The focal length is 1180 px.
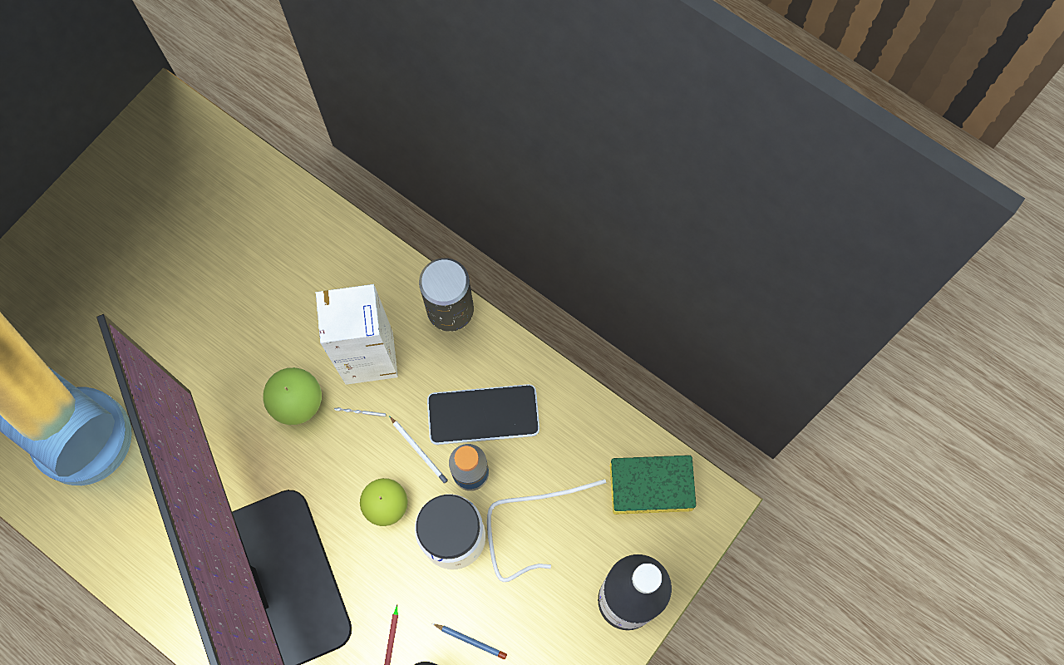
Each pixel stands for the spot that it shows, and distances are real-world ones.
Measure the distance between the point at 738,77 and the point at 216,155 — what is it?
834mm

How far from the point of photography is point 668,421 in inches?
90.73

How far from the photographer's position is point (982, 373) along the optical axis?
2330 millimetres

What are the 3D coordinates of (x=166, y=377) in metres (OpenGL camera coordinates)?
(-0.437, -0.054, -1.409)

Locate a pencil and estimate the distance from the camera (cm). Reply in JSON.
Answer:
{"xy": [419, 450], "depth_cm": 158.9}

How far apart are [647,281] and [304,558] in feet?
2.378

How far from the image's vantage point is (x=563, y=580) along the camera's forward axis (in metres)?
1.544

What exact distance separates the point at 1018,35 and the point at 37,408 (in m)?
1.777

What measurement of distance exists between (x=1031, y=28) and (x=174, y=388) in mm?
1623

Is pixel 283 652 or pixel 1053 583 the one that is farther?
pixel 1053 583

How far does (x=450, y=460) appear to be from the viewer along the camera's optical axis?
1.514m

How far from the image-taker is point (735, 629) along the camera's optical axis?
218.7cm

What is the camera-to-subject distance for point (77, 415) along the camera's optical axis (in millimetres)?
1460

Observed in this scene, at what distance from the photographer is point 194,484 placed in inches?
52.16

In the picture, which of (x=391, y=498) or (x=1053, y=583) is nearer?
(x=391, y=498)

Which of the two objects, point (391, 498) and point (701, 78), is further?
point (391, 498)

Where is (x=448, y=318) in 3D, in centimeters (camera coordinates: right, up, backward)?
(-11.2, 1.8, -158.7)

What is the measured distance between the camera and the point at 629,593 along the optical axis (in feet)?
4.298
